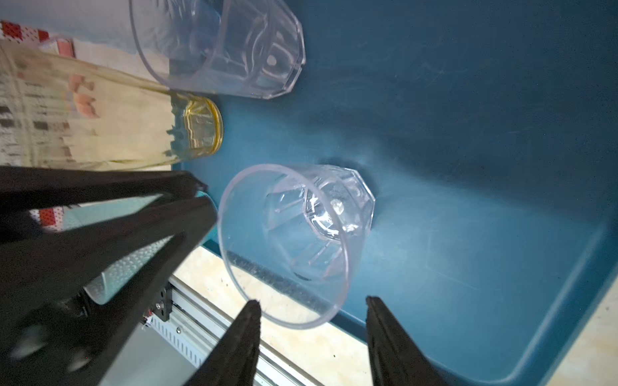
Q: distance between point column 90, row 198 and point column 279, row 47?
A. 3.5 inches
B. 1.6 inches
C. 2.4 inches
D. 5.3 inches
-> D
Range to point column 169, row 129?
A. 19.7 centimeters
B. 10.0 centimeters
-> A
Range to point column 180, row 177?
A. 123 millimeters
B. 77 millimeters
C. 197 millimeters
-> A
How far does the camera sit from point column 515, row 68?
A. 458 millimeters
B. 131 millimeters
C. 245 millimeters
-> B
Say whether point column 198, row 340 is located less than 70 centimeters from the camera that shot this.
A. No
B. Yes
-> B
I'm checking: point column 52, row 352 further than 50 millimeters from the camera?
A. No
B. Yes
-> B
